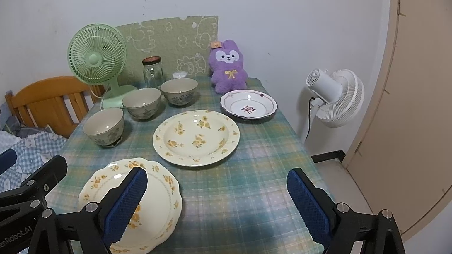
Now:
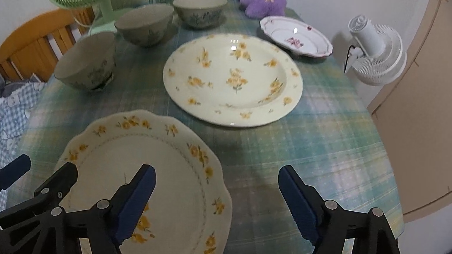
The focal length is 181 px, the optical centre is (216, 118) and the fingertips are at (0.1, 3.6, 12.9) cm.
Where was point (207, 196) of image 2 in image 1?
[172, 201]
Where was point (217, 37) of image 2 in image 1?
[189, 113]
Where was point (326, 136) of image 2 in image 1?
[259, 171]
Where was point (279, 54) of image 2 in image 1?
[228, 121]
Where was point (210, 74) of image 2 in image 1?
[182, 138]
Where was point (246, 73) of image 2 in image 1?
[205, 137]
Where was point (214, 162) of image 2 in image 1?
[175, 183]
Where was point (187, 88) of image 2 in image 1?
[166, 147]
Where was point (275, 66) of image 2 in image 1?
[224, 130]
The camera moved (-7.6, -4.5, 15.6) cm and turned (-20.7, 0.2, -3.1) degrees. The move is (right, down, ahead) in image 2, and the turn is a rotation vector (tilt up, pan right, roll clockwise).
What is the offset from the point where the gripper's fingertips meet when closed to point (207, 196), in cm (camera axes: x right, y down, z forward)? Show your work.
Match in image 1: (172, 201)
Lens distortion: too large to triangulate
Depth ≈ 16.5 cm
Right of the camera ≈ -0.9 cm
Down from the camera ≈ 7.6 cm
From the fingertips = (right, down, depth) - fingertips = (-0.9, 7.6, 16.5) - (0.1, 3.6, 12.9) = (-1.0, 4.0, 3.6) cm
Between the fingers? no
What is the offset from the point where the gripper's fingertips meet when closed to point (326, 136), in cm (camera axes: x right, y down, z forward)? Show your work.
Match in image 1: (259, 171)
Lens distortion: too large to triangulate
Depth ≈ 23.1 cm
Right of the camera ≈ 16.3 cm
Down from the camera ≈ 2.6 cm
From the fingertips = (right, down, depth) - fingertips = (16.3, 2.6, 23.1) - (0.1, 3.6, 12.9) = (16.2, -1.0, 10.2) cm
Between the fingers? no
